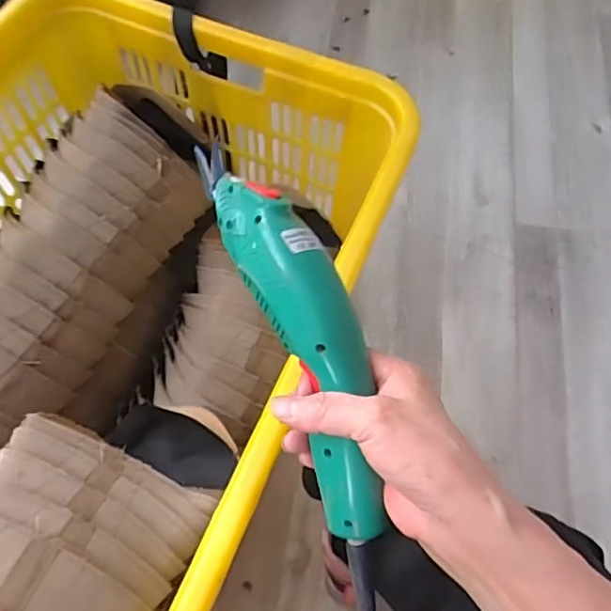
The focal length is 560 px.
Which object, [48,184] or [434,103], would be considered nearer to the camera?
[48,184]

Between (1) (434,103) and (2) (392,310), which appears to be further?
(1) (434,103)

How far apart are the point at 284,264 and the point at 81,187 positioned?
1.449ft

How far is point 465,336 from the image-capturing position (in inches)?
36.71

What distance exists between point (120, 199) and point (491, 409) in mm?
617

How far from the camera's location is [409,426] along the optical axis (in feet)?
0.901

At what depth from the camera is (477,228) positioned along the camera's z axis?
104.2cm

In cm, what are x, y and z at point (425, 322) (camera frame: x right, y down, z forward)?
(20.2, 2.9, 95.0)

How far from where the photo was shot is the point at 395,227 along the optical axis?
1044 millimetres

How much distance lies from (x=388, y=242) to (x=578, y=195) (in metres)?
0.395

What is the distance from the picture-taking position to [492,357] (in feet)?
3.002

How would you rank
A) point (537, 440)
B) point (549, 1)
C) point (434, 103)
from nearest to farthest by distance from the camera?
1. point (537, 440)
2. point (434, 103)
3. point (549, 1)

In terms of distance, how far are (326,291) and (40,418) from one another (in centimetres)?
32.9

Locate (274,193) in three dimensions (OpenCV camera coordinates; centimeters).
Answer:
(-1.8, -6.5, 32.8)

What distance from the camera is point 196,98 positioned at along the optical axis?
76.4 centimetres

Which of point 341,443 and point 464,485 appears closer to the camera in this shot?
point 464,485

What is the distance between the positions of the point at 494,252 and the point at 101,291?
2.252ft

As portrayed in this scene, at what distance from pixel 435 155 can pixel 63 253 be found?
2.513 ft

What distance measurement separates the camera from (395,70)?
4.142ft

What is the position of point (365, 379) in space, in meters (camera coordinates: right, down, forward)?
(0.033, 0.041, 0.314)

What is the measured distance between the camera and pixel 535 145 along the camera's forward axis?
1.156 meters

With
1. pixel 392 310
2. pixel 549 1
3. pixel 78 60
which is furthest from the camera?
pixel 549 1

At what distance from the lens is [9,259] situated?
2.034 ft
